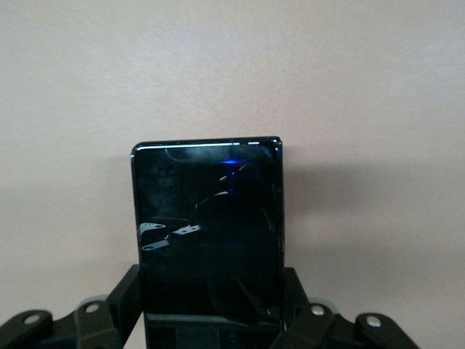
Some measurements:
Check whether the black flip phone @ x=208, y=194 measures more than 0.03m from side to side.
Yes

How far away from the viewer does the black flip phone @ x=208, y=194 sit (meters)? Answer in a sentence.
That's 0.140m.

